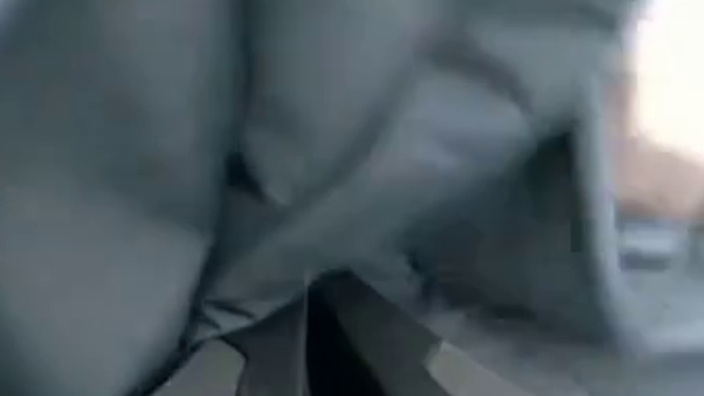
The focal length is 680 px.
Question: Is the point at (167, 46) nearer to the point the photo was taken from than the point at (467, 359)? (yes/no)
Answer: no

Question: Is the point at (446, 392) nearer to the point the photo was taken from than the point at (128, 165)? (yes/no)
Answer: yes

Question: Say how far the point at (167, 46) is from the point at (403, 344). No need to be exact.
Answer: 2 inches

